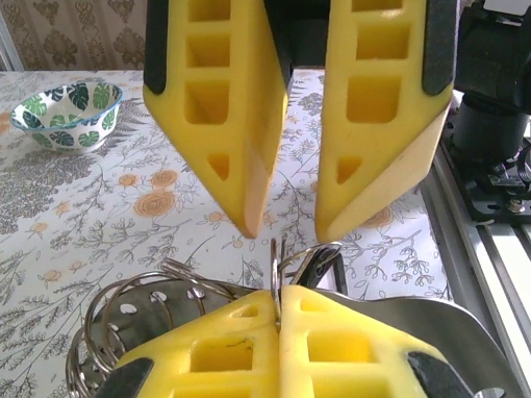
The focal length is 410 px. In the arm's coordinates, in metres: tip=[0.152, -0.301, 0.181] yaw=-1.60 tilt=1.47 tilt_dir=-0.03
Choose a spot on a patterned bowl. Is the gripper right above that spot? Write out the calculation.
Patterned bowl: at (75, 128)
Spot straight below the gripper: below the picture
Gap right in the picture ~ -0.219 m
Gap up in the picture ~ 0.320 m
Picture right, in the arm's axes = (cos(yaw), sin(yaw)) = (cos(-1.60), sin(-1.60)) = (-0.029, -1.000)
Picture up, in the arm's axes = (-sin(yaw), cos(yaw)) = (1.000, -0.029)
Move = gap right * picture right + gap up * picture up = -0.219 * (-0.029, -1.000) + 0.320 * (1.000, -0.029) = (0.326, 0.210) m
Target = tip + move = (0.152, -0.301) + (0.326, 0.210) = (0.478, -0.091) m
Distance to move = sqrt(0.326**2 + 0.210**2) = 0.388 m
Lined up (within 0.02 m)? 0.388 >= 0.02, so no
